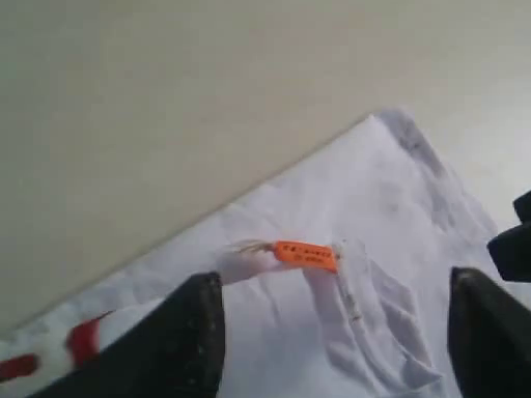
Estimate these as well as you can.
<question>In this image, is the small orange collar tag at (298, 254) less than 91 millimetres from the tips of the fingers? Reply YES or NO.</question>
<answer>NO</answer>
